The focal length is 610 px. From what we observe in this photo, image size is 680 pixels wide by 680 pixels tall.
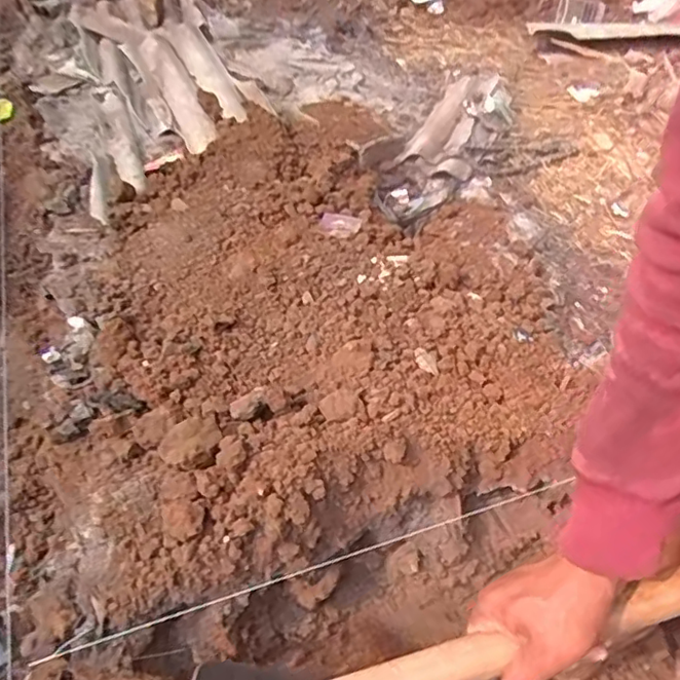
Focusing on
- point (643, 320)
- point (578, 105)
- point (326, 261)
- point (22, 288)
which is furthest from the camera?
point (578, 105)

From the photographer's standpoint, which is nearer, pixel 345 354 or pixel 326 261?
pixel 345 354

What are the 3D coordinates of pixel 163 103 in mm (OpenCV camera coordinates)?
(-364, -489, 1271)

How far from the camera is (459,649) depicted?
0.450 metres

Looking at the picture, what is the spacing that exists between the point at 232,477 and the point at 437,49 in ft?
4.246

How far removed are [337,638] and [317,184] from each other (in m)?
0.694

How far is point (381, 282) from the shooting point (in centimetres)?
86.3

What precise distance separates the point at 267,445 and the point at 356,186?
553mm

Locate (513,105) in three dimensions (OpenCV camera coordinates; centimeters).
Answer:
(37.6, -51.0, 133.1)

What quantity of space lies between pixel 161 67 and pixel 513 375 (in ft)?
3.364

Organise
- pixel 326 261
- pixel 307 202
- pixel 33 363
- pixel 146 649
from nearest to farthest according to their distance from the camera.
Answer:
pixel 146 649, pixel 326 261, pixel 307 202, pixel 33 363

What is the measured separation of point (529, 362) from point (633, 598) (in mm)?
417

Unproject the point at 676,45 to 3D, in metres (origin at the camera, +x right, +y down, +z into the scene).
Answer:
(0.856, -0.748, 1.560)

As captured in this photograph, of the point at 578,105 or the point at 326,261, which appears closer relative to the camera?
the point at 326,261

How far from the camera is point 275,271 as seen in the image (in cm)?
87.3

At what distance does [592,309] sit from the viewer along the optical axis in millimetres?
935

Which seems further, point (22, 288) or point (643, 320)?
point (22, 288)

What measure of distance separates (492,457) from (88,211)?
777 millimetres

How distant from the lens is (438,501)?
27.71 inches

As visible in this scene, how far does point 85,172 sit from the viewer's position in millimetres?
1126

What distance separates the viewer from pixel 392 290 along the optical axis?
85.7 centimetres

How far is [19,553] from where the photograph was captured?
908 mm

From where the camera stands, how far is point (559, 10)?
65.25 inches
